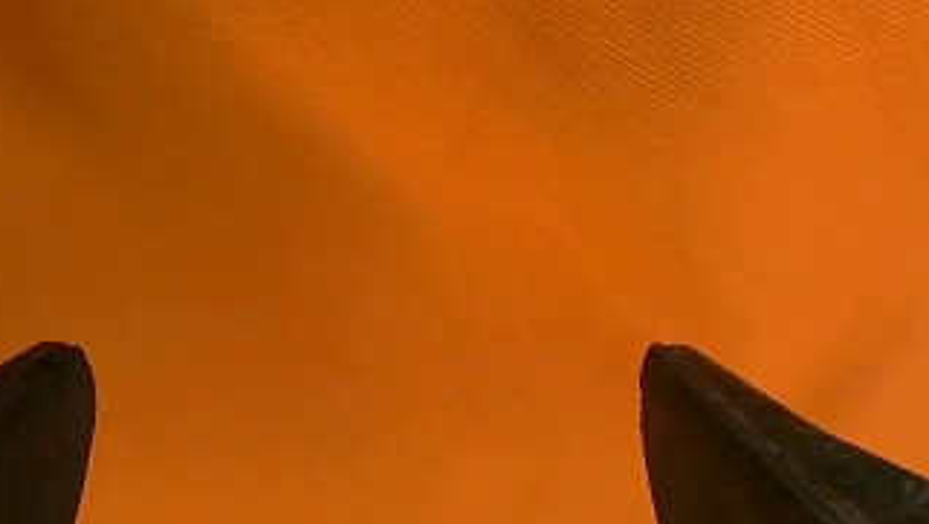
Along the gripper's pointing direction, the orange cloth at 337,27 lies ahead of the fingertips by 7 cm.
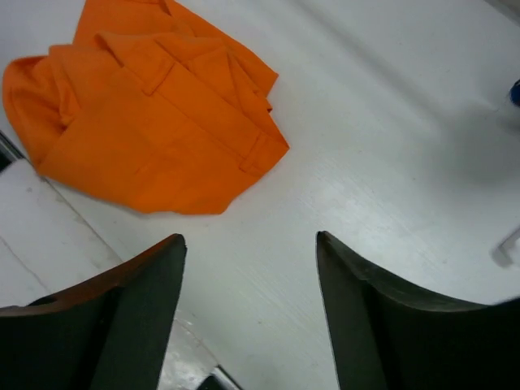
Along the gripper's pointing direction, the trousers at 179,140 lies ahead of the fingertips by 22 cm.
